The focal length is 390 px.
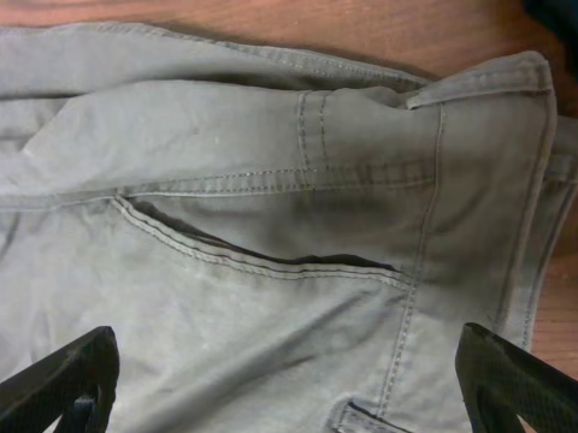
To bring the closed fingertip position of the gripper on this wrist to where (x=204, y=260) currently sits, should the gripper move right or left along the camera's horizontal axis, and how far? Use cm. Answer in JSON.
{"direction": "left", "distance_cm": 4.9}

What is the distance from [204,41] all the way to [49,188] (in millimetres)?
147

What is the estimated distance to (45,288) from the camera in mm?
261

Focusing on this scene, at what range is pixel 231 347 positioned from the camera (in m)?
0.221

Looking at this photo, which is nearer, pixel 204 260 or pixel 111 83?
pixel 204 260

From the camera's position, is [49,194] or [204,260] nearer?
[204,260]

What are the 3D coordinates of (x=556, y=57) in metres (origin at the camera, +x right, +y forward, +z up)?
(0.137, 0.199, 0.082)

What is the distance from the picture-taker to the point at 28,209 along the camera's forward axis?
0.274m

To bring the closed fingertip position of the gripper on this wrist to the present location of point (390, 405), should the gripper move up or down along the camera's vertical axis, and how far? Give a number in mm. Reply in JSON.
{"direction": "down", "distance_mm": 61}

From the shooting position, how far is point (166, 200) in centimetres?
25.0

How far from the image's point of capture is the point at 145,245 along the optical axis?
0.243 m

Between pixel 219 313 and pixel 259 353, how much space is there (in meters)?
0.032

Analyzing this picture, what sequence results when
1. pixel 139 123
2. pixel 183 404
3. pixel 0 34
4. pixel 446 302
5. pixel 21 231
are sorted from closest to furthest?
pixel 446 302, pixel 183 404, pixel 139 123, pixel 21 231, pixel 0 34

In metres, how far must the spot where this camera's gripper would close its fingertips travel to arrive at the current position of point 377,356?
0.121

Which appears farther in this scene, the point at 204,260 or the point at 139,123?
the point at 139,123

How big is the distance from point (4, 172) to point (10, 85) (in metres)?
0.071

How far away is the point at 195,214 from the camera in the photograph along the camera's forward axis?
0.242m

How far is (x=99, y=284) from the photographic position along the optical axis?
24.9 cm

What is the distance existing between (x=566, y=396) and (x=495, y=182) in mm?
150

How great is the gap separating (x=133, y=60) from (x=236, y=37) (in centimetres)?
7.6

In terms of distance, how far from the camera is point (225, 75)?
0.250 m

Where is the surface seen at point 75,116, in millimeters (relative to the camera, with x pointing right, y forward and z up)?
(-147, 264, 69)

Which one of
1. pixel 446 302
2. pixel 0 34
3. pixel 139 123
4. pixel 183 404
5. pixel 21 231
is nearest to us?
pixel 446 302

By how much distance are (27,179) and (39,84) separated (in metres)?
0.074

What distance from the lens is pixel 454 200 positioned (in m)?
0.200

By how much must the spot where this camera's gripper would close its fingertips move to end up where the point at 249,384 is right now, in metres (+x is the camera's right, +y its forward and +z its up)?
(-0.021, 0.123, -0.060)

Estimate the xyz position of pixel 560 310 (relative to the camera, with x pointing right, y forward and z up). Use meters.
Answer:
(0.126, 0.182, -0.044)
